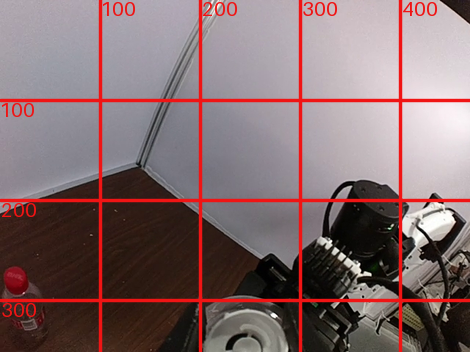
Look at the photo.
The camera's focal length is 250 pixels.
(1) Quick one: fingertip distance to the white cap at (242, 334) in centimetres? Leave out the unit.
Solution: 1.5
